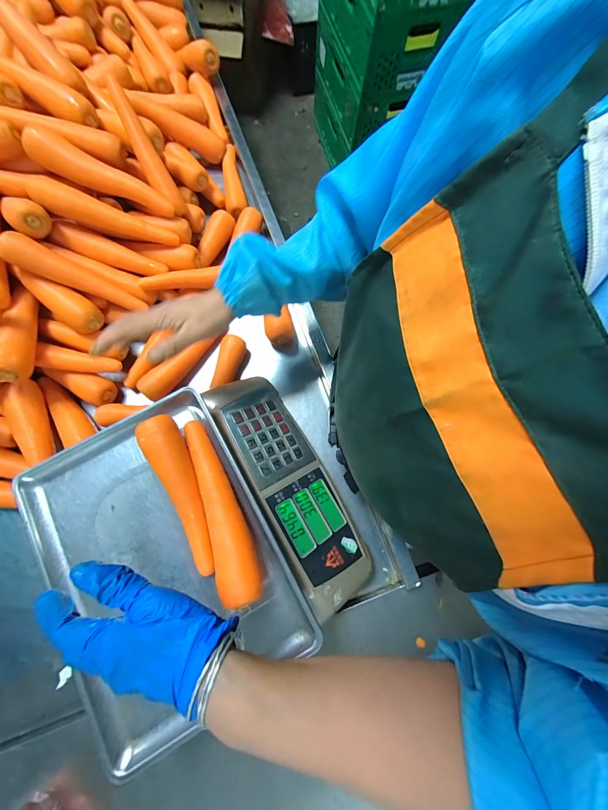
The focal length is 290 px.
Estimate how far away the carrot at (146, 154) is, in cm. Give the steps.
Edge pixels: (105, 77), (182, 216)
Physical size ≈ 25.7 cm
Apparent size = √((182 - 105)² + (216 - 77)²) = 159 px
Distance from the camera = focal length · physical size / apparent size = 290 · 25.7 / 159 = 46.9 cm
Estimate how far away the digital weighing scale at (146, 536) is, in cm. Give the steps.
Edge pixels: (77, 686), (358, 540)
Physical size ≈ 40.8 cm
Apparent size = √((358 - 77)² + (686 - 540)²) = 317 px
Distance from the camera = focal length · physical size / apparent size = 290 · 40.8 / 317 = 37.3 cm
